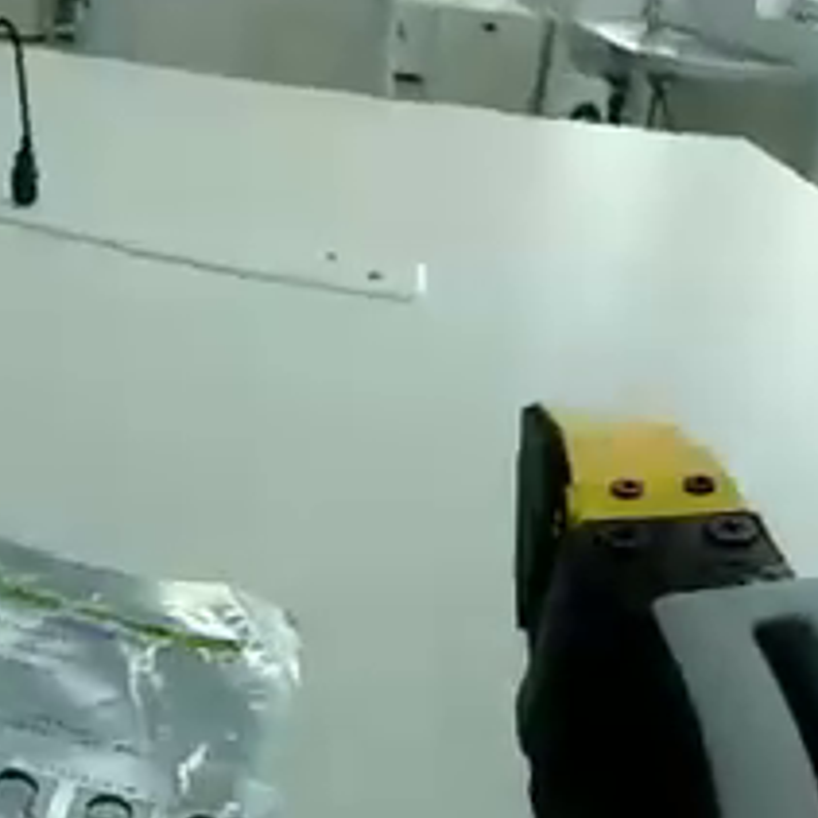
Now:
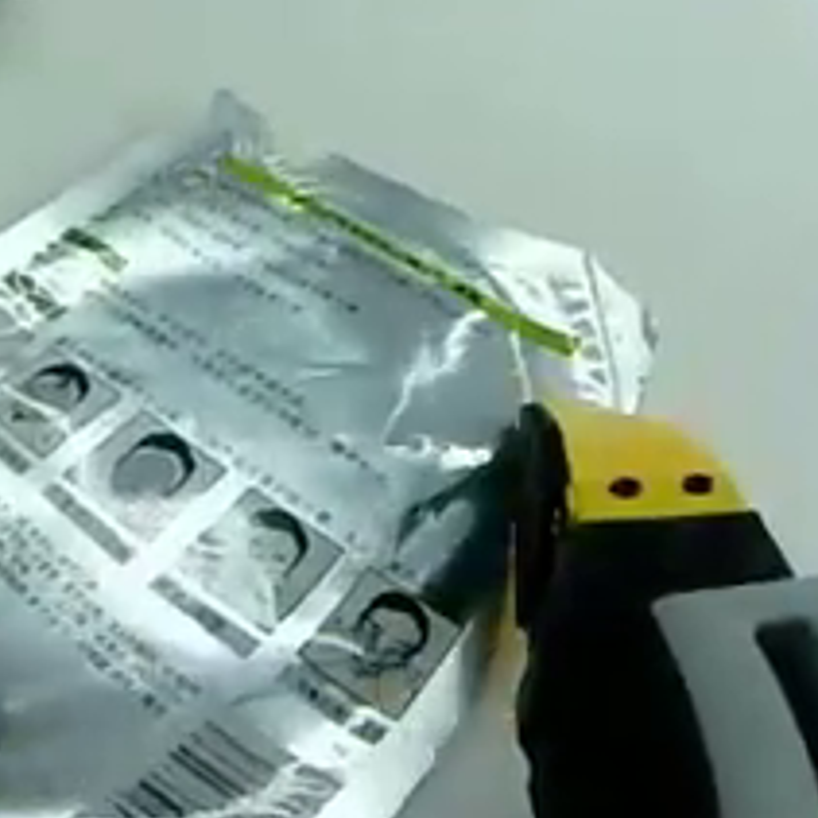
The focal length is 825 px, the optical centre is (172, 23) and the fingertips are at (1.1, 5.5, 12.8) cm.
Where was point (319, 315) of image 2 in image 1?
[68, 673]
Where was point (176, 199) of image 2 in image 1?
out of view
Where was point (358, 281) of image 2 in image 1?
[82, 642]
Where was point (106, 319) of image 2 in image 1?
out of view
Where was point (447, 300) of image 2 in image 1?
[144, 639]
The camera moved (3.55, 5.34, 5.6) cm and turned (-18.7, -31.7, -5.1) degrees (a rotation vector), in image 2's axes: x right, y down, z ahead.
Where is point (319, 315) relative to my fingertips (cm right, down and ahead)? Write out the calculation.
Same point in image 1: (68, 673)
Lens distortion: too large to triangulate
Depth ~ 13.6 cm
Right of the camera ~ 2.6 cm
Down from the camera ~ 5.1 cm
Offset = (right, down, depth) - fingertips = (2.6, 5.1, 13.6) - (1.1, 5.5, 12.8) = (1.5, -0.4, 0.8) cm
Between the fingers? maybe
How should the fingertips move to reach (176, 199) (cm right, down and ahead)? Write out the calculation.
Same point in image 1: out of view, so can't triangulate
Depth ~ 16.7 cm
Right of the camera = (x - centre x) * depth / focal length = (176 - 172) * 16.7 / 825 = 0.1 cm
Down from the camera = (y - centre y) * depth / focal length = (199 - 23) * 16.7 / 825 = 3.6 cm
Offset = (right, down, depth) - fingertips = (0.1, 3.6, 16.7) - (1.1, 5.5, 12.8) = (-1.0, -1.9, 3.9) cm
Between the fingers? no
